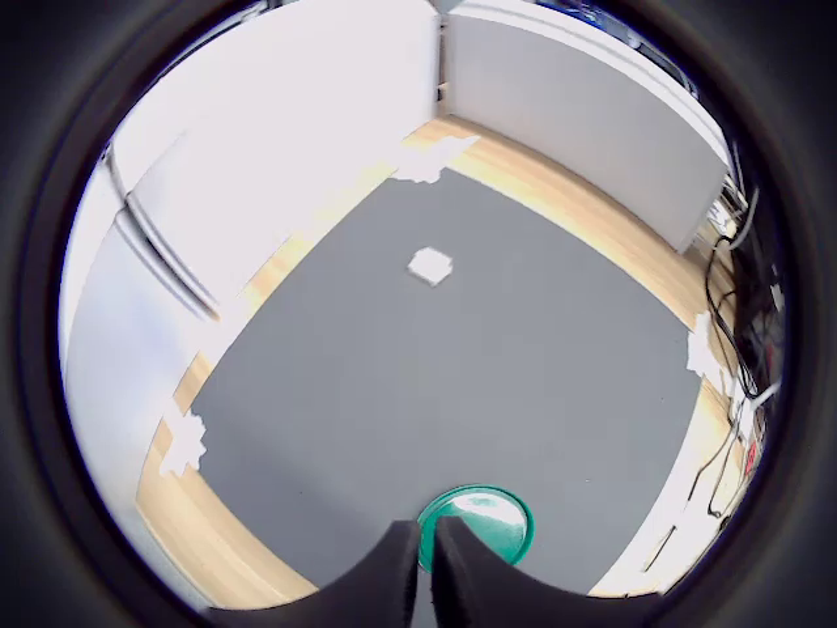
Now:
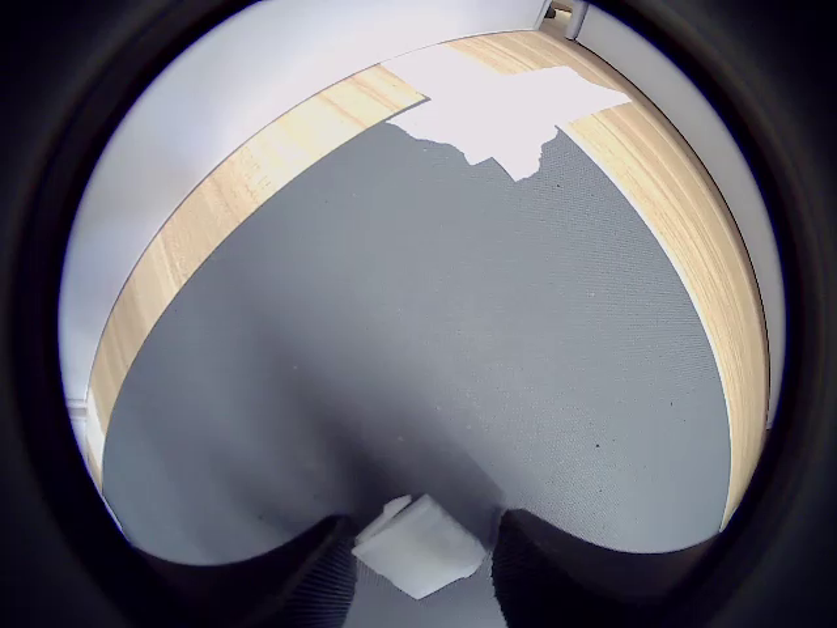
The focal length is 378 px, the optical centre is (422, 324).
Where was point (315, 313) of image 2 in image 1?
[389, 221]
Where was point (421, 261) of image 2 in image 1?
[414, 205]
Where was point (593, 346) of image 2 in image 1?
[468, 213]
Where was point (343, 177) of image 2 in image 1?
[386, 192]
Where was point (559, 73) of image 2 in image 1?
[447, 141]
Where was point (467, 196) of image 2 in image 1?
[422, 190]
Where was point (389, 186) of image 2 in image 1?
[400, 192]
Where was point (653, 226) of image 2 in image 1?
[487, 181]
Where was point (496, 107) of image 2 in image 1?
[425, 164]
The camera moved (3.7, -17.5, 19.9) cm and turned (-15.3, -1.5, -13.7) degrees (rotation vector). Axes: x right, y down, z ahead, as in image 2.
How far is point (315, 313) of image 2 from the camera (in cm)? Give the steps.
Match in image 1: (389, 221)
Lens distortion: small
With the camera's turn undone = (389, 221) rotated by (15.3, 1.5, 13.7) degrees = (437, 98)
Disparity in y = 98 - 313 = -215 px
Pixels from centre = 98 - 324 = -226 px
Depth = (focal length * move down - pixels from centre * move ahead) / disparity = (378 * (-17.5) - (-226) * 19.9) / (-215) = (-6615 - (-4497.4)) / (-215) = -2117.6 / (-215) = 9.8 cm
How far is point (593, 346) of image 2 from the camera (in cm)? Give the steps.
Match in image 1: (468, 213)
Lens distortion: too large to triangulate
Depth by eye: about 8.9 cm
